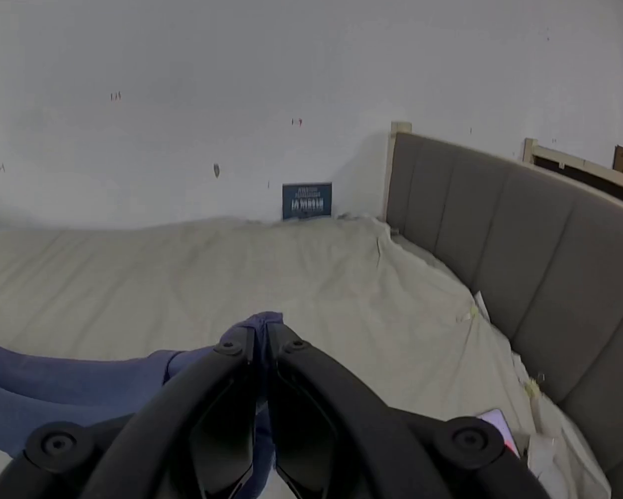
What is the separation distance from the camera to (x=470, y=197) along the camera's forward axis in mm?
531

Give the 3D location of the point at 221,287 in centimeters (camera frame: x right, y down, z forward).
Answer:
(-19.1, 8.6, 58.6)

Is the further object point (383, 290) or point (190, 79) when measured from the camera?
point (190, 79)

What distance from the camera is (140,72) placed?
0.657 metres

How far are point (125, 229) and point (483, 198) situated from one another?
1.101 meters

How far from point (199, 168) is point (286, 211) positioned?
0.338 m

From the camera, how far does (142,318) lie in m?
0.469

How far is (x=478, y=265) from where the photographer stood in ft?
1.697

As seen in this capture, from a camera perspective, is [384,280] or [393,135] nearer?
[384,280]

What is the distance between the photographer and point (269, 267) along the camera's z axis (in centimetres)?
67.0

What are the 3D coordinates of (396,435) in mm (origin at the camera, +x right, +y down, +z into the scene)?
(20, 42, 54)

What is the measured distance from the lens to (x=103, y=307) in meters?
0.474

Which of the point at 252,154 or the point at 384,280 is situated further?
the point at 252,154

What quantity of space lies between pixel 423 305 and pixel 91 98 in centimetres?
113.3

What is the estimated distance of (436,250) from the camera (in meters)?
0.660

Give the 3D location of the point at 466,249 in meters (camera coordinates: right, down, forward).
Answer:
(0.331, 0.011, 0.555)

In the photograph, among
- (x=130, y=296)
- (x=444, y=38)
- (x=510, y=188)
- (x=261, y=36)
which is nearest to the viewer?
(x=510, y=188)

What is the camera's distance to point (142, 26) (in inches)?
22.90

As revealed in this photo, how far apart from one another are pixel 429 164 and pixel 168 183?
2.671 feet

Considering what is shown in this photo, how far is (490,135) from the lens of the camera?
3.358ft

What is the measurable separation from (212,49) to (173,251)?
636mm

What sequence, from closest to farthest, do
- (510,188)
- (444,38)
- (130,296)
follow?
(510,188)
(130,296)
(444,38)

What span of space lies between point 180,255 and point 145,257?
0.099 meters
